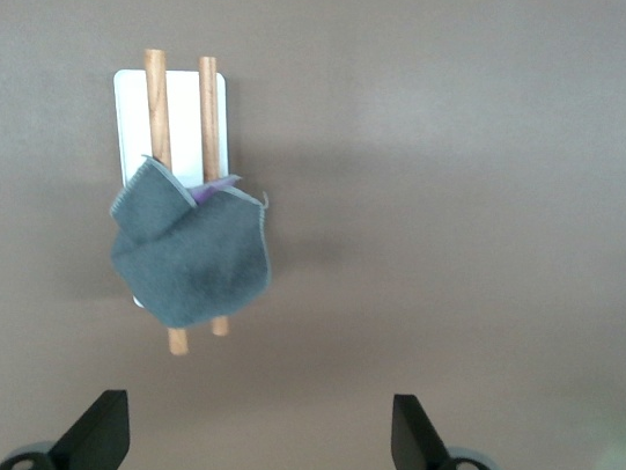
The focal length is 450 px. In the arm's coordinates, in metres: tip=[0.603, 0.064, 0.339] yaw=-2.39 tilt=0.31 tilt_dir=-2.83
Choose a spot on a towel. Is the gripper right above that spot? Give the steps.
Towel: at (190, 256)
Spot straight below the gripper: (204, 270)
Gap right in the image: about -0.012 m
Gap up in the image: about 0.015 m
Image right, in the arm's axes = (cos(yaw), sin(yaw)) = (cos(-2.39), sin(-2.39)) = (-0.731, -0.683)
Image up, in the arm's axes = (-sin(yaw), cos(yaw)) = (0.683, -0.731)
Move = gap right * image right + gap up * image up = -0.012 * (-0.731, -0.683) + 0.015 * (0.683, -0.731) = (0.019, -0.003) m
Target = tip + move = (0.603, 0.064) + (0.019, -0.003) = (0.622, 0.061) m
Length of the move = sqrt(0.019^2 + (-0.003)^2) = 0.019 m
Lined up (within 0.02 m)? 0.019 < 0.02, so yes
